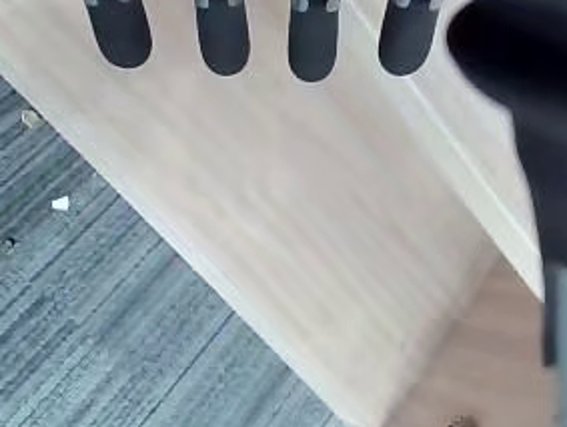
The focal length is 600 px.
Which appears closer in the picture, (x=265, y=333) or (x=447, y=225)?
(x=265, y=333)

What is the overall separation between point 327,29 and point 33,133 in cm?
49.0

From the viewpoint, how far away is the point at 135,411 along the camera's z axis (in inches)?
24.64

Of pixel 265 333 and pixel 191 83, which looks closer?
pixel 191 83

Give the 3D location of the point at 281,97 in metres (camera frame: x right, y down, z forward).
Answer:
(-0.001, -0.123, 0.633)

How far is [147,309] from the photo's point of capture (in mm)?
633

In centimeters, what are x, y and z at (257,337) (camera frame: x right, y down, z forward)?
(-2.8, 13.8, 69.2)

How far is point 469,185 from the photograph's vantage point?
0.236 metres

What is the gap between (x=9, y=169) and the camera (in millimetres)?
572

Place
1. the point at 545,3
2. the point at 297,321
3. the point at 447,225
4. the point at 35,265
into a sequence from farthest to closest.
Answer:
the point at 447,225
the point at 297,321
the point at 35,265
the point at 545,3

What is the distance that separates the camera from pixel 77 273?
1.967 ft

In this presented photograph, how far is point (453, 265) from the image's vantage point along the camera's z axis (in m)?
0.748

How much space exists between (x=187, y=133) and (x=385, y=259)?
0.890ft

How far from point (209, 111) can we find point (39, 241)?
0.204 meters

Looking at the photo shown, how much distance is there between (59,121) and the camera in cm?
57.0

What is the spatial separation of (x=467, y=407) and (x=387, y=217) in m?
0.215

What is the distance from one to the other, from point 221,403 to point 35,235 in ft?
0.867

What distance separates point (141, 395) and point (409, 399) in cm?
29.1

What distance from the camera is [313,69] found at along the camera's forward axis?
0.577ft

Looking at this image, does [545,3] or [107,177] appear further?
[107,177]

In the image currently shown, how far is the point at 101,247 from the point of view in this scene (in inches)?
24.05

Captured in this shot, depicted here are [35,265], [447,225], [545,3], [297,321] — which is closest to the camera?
[545,3]

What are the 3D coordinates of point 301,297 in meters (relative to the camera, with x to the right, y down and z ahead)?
(0.020, 0.087, 0.648)
